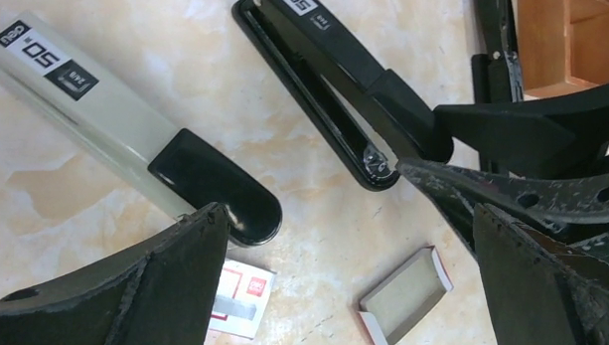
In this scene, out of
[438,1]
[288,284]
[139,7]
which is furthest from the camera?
[438,1]

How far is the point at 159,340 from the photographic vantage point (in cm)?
10.0

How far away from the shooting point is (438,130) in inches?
9.54

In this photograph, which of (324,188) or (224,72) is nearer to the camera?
(224,72)

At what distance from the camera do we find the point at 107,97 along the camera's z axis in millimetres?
192

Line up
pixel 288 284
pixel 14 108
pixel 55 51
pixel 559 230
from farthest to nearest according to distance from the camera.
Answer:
pixel 288 284, pixel 14 108, pixel 55 51, pixel 559 230

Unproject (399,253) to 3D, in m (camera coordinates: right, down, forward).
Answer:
(0.070, 0.059, 0.311)

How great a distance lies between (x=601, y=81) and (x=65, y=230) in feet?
1.491

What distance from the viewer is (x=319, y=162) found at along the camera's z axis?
28.4cm

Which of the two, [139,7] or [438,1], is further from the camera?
[438,1]

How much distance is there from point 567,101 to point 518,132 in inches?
1.15

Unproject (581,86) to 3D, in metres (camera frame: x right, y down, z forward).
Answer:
(0.239, -0.074, 0.343)

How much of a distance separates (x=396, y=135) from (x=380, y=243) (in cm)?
9.5

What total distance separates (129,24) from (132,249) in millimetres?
170

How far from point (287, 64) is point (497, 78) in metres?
0.185

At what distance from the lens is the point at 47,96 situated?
0.186 meters

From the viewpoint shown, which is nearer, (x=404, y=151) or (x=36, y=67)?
(x=36, y=67)

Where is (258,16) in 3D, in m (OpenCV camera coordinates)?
(-0.026, -0.092, 0.254)

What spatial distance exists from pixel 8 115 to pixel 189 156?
92mm

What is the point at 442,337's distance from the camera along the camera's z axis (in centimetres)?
32.6

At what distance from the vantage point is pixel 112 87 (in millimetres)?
193

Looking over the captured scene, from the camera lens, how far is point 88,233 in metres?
0.226

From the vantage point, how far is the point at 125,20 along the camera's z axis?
0.776 feet
